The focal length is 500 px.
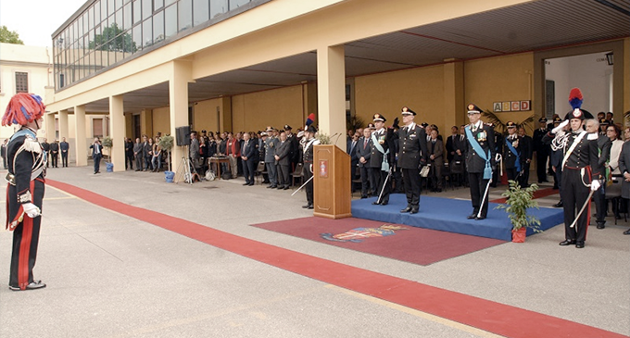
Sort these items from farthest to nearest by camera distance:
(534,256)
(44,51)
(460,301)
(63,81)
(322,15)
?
(44,51), (63,81), (322,15), (534,256), (460,301)

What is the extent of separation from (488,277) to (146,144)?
21.8 metres

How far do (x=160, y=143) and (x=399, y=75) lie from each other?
9.00m

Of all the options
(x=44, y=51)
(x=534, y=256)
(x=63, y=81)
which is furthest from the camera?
(x=44, y=51)

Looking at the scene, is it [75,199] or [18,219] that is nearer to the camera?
[18,219]

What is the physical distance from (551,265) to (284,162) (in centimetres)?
970

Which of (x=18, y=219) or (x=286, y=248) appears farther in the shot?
(x=286, y=248)

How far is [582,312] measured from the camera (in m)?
4.43

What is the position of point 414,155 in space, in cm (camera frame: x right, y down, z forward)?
(182, -25, 916)

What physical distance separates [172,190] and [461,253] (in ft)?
36.0

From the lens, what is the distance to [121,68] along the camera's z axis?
75.7ft

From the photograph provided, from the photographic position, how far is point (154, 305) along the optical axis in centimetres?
483

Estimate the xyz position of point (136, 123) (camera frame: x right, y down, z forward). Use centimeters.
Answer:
(-1395, -355, 3916)

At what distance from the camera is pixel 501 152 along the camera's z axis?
13.0 metres

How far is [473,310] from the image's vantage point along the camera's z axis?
4523 mm

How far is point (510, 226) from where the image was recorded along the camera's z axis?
7.40 m

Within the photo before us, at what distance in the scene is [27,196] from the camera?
5145 millimetres

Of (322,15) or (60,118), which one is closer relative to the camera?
(322,15)

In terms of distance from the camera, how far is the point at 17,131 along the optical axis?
5613mm

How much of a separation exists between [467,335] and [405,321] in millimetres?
537

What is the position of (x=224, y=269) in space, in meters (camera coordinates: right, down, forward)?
(-1.11, 1.24, 6.13)

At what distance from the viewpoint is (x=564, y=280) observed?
5.39m

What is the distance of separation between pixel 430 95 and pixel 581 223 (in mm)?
10164
